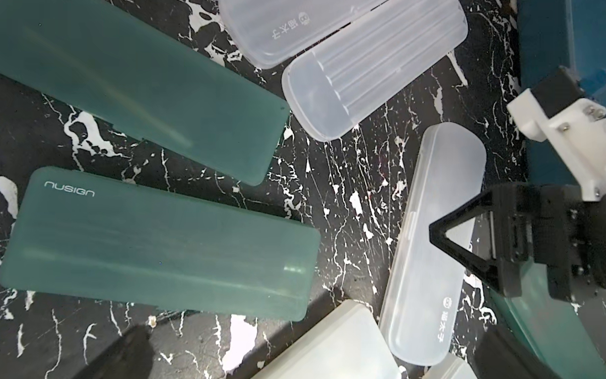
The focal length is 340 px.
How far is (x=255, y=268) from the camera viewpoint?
0.257 metres

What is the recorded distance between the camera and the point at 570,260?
0.198m

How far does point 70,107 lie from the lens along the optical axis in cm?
23.7

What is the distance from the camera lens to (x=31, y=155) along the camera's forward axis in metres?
0.231

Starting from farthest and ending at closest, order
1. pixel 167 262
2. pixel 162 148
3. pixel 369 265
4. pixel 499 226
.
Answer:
pixel 369 265 > pixel 162 148 > pixel 167 262 > pixel 499 226

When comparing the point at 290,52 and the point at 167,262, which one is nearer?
the point at 167,262

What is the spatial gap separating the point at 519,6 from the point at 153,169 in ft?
1.398

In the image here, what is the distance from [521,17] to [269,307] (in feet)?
1.318

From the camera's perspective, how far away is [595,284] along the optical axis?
0.208 m

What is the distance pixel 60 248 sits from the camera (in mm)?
215

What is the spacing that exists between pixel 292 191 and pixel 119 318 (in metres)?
0.151

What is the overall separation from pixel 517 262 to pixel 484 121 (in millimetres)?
216

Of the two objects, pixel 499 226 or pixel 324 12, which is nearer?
pixel 499 226

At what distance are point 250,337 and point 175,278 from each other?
0.083m

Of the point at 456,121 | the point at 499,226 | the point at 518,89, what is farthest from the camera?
the point at 518,89

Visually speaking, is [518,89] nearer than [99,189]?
No

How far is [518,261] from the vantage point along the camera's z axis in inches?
8.22

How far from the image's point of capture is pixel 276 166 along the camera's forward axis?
29.0 cm

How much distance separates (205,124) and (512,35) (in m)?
0.384

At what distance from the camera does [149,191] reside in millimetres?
232

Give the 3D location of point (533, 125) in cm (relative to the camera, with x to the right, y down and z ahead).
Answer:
(16.9, -4.5, 23.7)

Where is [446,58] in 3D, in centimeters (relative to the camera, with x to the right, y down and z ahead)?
(15.9, -13.7, 35.6)

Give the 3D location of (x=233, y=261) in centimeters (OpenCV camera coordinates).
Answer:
(-4.9, 4.7, 25.1)
